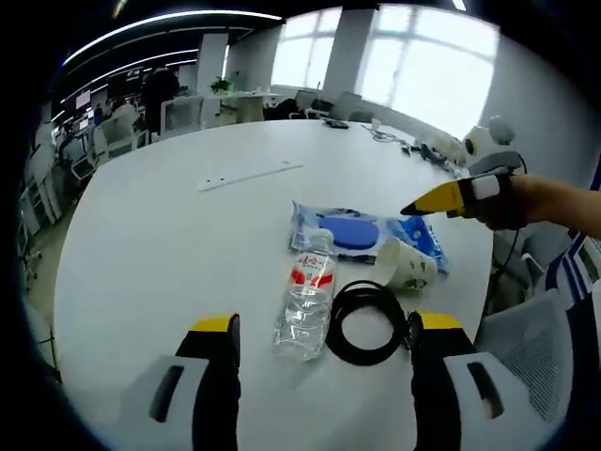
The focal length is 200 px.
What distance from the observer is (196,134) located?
2.231 feet

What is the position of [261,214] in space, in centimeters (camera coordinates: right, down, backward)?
(-10.9, -3.2, -35.7)

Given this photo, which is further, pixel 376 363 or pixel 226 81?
pixel 226 81

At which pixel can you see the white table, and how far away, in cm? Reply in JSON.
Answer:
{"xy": [169, 243], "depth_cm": 26.0}

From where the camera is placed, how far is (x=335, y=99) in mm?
2536

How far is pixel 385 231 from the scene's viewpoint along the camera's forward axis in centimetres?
36.9

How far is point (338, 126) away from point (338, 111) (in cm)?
113.0

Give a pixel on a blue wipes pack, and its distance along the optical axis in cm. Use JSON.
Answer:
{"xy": [362, 233], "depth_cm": 34.7}

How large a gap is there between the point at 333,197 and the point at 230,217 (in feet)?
0.750

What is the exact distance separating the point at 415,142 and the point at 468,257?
3.708 feet

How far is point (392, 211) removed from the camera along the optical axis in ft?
1.486

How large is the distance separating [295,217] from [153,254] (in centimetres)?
25.4

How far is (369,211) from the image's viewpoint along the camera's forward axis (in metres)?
0.431

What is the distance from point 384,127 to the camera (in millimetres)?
1602

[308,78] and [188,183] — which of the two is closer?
[188,183]

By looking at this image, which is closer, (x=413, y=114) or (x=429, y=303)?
(x=429, y=303)

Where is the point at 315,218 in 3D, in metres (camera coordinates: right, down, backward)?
(-0.008, -0.025, -0.360)

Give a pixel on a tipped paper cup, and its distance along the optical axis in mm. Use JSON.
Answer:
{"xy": [407, 269], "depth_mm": 242}

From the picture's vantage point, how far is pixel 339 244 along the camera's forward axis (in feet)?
1.054

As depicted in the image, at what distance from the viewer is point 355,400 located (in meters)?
0.155
